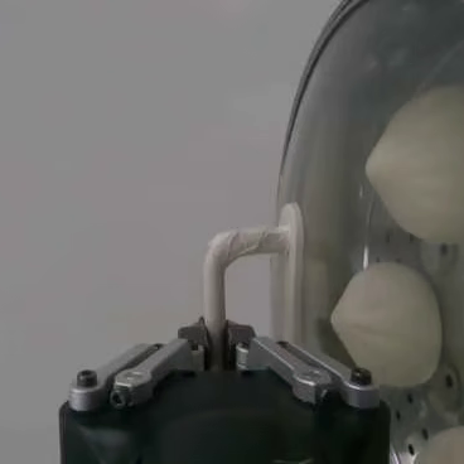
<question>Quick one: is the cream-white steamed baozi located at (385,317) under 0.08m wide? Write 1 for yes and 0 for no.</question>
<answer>1</answer>
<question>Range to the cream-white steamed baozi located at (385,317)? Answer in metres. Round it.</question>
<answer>About 0.24m</answer>
